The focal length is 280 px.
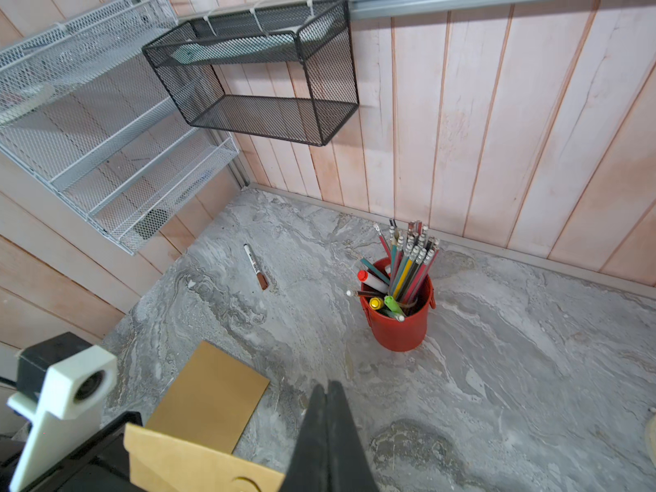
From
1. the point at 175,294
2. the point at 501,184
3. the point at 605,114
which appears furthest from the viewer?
the point at 175,294

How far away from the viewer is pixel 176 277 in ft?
2.212

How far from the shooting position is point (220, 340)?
54.2cm

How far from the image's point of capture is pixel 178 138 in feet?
1.906

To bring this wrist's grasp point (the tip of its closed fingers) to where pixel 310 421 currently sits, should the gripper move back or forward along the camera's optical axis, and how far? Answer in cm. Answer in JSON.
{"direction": "back", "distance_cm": 2.0}

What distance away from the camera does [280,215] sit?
71.4cm

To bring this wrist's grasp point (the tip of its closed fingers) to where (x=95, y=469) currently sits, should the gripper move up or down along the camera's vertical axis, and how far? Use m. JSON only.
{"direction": "down", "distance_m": 0.091}

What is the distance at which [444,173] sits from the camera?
50.1cm

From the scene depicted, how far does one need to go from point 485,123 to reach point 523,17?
0.121 metres

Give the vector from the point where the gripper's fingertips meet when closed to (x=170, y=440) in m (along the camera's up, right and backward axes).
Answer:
(-0.063, -0.098, -0.076)

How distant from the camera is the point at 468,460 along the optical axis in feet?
1.156

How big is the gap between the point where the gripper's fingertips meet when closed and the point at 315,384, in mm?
391

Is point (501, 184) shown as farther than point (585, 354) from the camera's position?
Yes

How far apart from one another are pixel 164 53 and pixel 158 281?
468mm

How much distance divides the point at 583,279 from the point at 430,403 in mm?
319

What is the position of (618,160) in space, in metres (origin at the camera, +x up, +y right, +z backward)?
(0.103, 0.376, -0.354)

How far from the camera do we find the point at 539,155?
399 mm

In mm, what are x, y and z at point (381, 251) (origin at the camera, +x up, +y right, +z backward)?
(-11, 110, -570)

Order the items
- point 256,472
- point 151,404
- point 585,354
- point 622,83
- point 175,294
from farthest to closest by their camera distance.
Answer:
point 175,294, point 151,404, point 585,354, point 622,83, point 256,472

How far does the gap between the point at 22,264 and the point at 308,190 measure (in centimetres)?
58.5

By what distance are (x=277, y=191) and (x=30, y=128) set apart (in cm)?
47.8

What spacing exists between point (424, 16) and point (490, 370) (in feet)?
1.544

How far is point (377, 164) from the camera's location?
57.0 cm

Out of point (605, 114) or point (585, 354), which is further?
point (585, 354)

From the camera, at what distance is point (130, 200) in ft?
1.875

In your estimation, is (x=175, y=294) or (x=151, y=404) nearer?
(x=151, y=404)

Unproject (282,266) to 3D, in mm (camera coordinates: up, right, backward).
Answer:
(-42, -103, -612)
